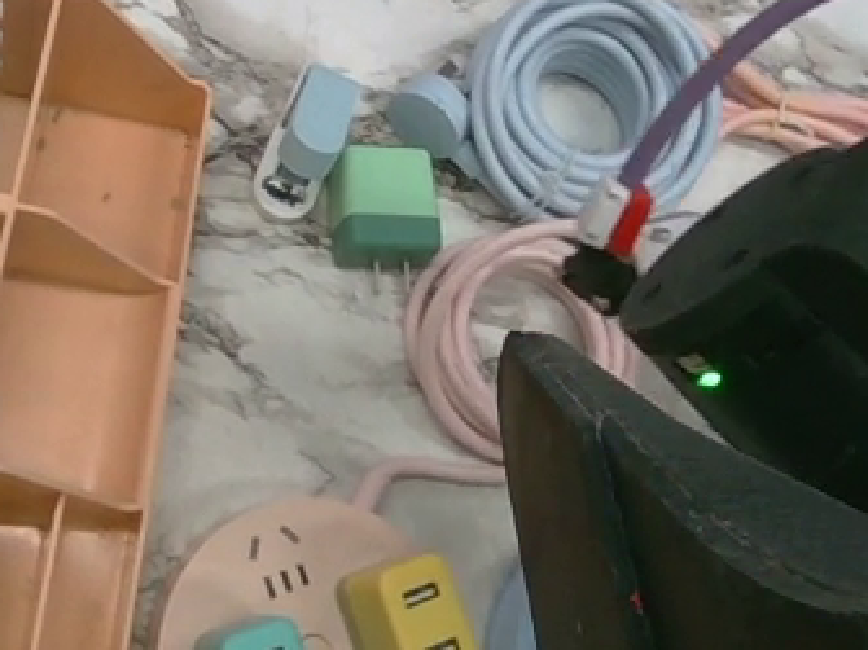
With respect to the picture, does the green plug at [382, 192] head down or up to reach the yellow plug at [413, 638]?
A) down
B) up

A) down

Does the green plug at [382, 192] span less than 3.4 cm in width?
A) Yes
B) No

B) No

